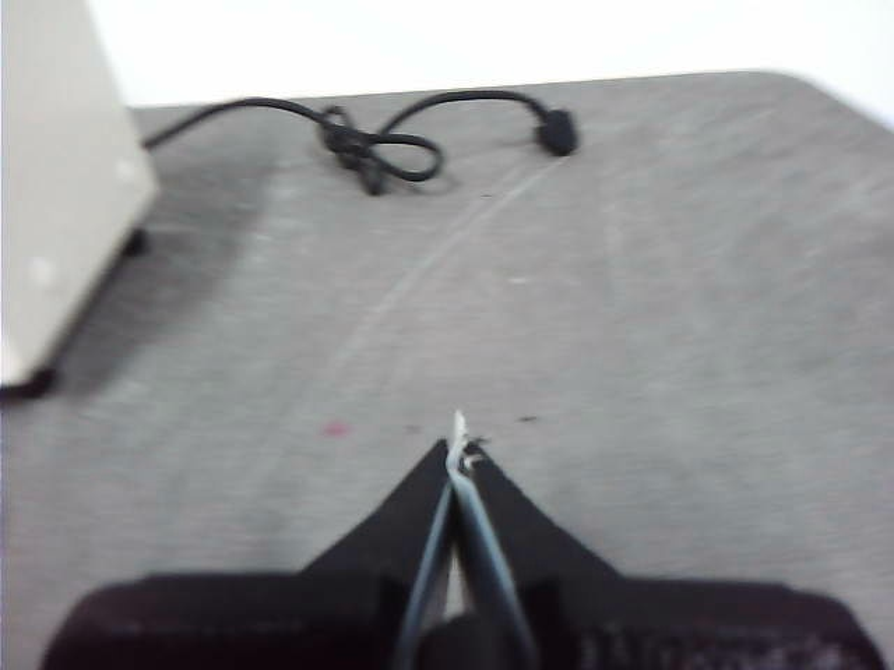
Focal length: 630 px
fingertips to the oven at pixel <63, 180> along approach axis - 22 centimeters.
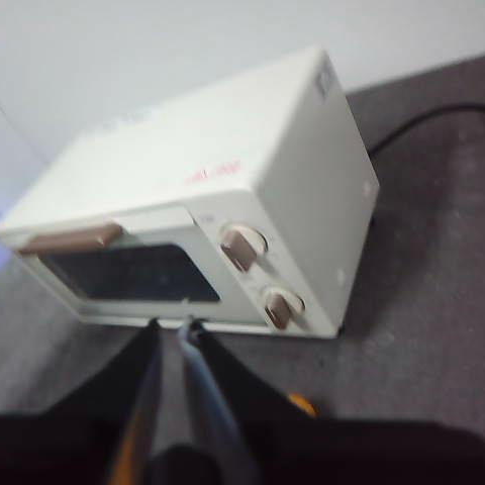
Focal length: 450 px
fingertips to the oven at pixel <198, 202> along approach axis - 22 centimeters.
